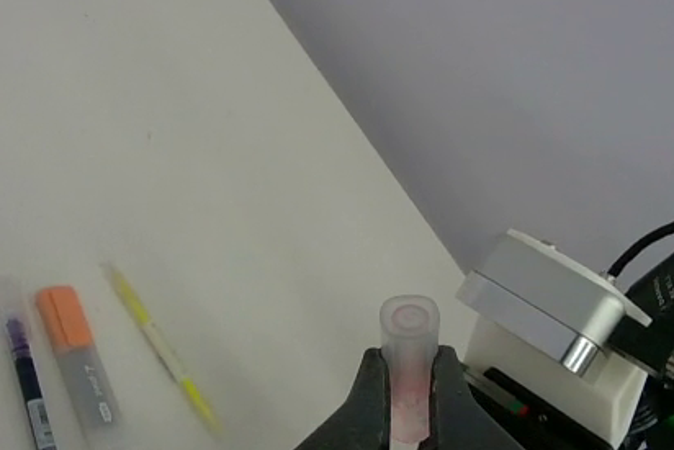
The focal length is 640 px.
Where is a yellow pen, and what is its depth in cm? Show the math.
Position in the image: (120, 283)
Opposite edges: (107, 264), (217, 433)
Size in the image = sqrt((217 - 107)^2 + (433 - 264)^2) = 202 px
Actual size: about 14.5 cm
Depth = focal length * actual size / size in the image = 640 * 14.5 / 202 = 45.9 cm
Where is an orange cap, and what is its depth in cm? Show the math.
Position in the image: (58, 303)
Opposite edges: (52, 289), (75, 347)
Size in the image = sqrt((75 - 52)^2 + (347 - 289)^2) = 62 px
Actual size: about 4.1 cm
Depth = focal length * actual size / size in the image = 640 * 4.1 / 62 = 42.3 cm
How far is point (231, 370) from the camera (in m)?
0.488
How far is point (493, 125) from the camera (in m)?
0.769
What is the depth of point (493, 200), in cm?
80.1
